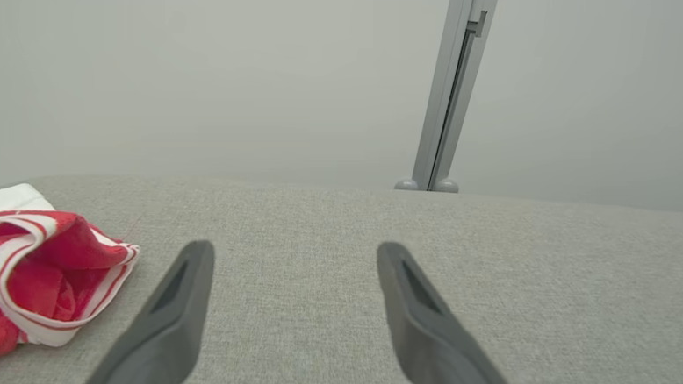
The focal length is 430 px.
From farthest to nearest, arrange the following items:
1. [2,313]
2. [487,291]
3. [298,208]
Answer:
[298,208], [487,291], [2,313]

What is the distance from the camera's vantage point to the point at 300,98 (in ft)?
2.222

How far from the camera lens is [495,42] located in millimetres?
658

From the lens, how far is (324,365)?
0.221m

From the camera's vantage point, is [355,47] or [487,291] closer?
[487,291]

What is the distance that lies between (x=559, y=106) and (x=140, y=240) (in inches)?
25.39

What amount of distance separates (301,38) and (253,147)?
0.621 feet

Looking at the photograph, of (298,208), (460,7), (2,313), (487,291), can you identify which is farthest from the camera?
(460,7)

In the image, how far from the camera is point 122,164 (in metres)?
0.731

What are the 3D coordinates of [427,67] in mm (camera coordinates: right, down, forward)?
(127, -182, 660)

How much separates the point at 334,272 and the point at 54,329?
168 mm

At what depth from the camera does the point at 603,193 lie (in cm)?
76.4

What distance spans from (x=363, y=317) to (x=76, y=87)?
25.59 inches

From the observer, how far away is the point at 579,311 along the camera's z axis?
275mm

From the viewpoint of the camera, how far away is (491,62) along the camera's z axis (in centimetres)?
67.2

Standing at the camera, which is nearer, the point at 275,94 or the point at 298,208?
the point at 298,208

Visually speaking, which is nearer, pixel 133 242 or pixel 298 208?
pixel 133 242

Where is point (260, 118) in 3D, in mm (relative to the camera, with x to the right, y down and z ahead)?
(-129, -117, 692)

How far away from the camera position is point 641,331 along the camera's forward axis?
26.5 cm

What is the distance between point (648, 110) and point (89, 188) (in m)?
0.787

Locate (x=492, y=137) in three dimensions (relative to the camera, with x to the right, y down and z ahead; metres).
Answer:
(0.243, -0.088, 0.726)

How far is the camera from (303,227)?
347 millimetres
